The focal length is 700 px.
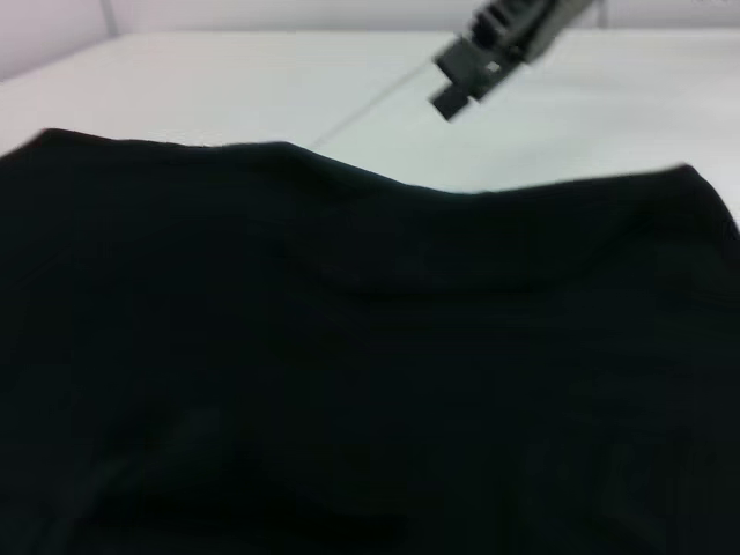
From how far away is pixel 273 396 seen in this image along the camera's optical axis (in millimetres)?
363

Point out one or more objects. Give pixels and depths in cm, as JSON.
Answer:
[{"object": "shirt", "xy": [370, 348], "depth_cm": 38.5}]

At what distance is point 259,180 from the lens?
603mm

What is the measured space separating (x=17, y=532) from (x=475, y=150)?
0.447 metres

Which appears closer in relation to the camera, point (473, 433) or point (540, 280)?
point (473, 433)

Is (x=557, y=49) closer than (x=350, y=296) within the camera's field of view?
No

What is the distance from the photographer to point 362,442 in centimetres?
32.6

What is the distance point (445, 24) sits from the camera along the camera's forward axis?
0.965 meters

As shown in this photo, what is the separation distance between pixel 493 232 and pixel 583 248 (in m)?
0.059

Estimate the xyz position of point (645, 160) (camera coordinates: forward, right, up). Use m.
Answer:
(0.547, 0.218, 0.094)

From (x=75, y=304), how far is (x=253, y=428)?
19.3 centimetres

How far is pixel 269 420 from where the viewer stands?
348mm

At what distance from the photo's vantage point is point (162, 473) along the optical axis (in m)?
0.327

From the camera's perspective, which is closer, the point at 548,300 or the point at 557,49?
the point at 548,300

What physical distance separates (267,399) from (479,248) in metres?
0.178

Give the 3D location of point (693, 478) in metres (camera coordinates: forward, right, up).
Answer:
(0.285, 0.132, -0.079)

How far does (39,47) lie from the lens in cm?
105.4

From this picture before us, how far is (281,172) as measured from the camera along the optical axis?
604mm
